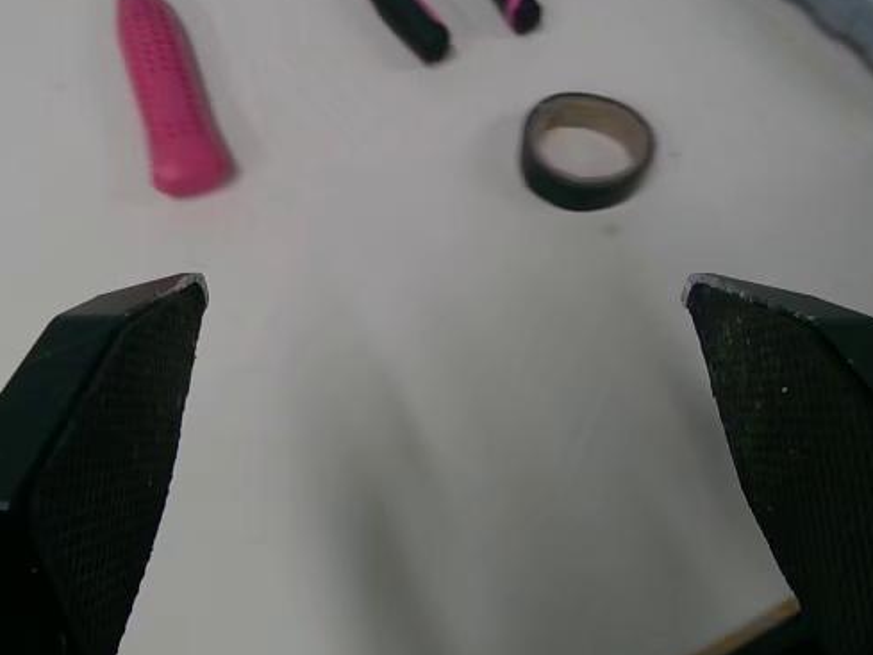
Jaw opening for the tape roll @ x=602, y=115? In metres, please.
About 0.040 metres
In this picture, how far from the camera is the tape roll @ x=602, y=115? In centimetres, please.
About 23.1 centimetres
